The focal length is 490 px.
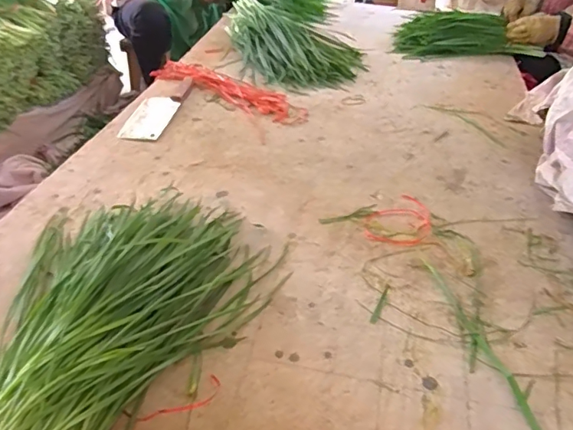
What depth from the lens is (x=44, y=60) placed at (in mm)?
1539

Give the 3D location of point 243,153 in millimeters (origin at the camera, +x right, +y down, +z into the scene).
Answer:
(-86, -121, 973)

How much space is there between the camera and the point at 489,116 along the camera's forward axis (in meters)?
1.105

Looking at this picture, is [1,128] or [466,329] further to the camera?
[1,128]

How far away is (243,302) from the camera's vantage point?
654 mm

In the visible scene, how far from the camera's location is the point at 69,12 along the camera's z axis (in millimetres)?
1583

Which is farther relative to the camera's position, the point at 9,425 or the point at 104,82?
the point at 104,82

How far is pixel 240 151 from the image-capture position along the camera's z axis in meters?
0.979

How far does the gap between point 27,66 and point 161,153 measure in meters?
0.817

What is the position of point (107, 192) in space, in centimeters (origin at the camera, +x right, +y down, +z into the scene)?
(-31.0, -3.8, 84.9)

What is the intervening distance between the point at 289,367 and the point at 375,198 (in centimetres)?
38.3

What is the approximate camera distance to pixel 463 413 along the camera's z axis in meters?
0.533

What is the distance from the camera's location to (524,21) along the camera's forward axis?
1.310 meters

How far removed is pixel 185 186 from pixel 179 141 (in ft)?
0.562

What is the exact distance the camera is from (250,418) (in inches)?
20.58

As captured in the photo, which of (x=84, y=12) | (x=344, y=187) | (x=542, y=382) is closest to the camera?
(x=542, y=382)

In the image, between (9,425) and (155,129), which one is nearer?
(9,425)

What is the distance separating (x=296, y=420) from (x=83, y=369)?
225 millimetres

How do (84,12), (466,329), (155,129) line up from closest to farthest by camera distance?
(466,329) → (155,129) → (84,12)

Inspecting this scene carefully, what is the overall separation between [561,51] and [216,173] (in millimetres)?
1013

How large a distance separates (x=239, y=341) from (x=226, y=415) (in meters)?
0.101

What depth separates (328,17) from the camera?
168.0 centimetres

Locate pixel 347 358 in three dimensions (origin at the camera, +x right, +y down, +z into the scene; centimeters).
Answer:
(7.3, 17.2, 58.8)
